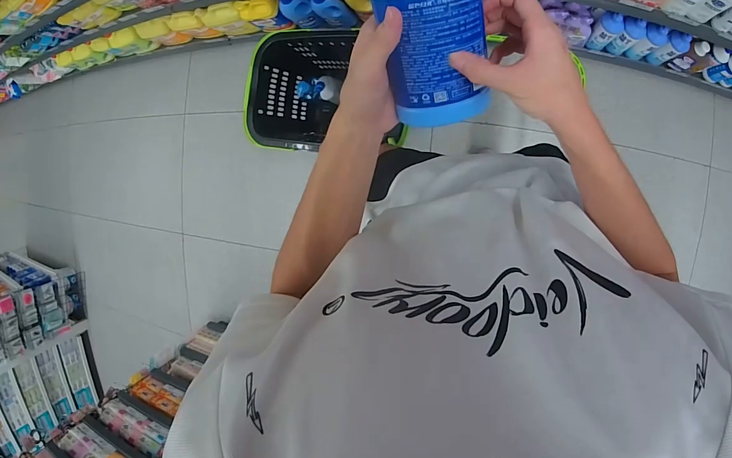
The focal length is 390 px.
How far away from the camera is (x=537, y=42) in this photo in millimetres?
248

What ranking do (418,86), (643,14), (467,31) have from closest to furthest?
(467,31), (418,86), (643,14)

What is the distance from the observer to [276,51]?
117.9cm

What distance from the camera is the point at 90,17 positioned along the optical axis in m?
1.11

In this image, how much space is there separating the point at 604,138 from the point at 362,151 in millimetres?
222

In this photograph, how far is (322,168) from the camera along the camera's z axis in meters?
0.36

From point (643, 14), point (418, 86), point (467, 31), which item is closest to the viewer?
point (467, 31)

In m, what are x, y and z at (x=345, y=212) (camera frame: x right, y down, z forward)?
(-0.020, -0.016, 0.388)

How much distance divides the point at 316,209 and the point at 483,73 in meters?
0.20

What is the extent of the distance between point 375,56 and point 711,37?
1.23 m

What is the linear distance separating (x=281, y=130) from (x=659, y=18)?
1.26 metres

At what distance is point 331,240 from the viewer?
0.40 metres

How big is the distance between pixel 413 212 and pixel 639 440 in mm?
333

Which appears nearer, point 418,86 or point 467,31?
point 467,31

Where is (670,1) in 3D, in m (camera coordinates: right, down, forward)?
(0.753, -0.590, 0.613)

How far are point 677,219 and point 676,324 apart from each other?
162.1 cm

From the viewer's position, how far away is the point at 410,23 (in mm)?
255

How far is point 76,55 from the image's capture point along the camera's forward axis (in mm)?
1530

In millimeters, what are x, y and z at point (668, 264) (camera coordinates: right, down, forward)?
(329, 38, 325)

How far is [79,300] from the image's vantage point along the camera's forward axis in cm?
236.1

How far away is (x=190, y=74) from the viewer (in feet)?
5.52
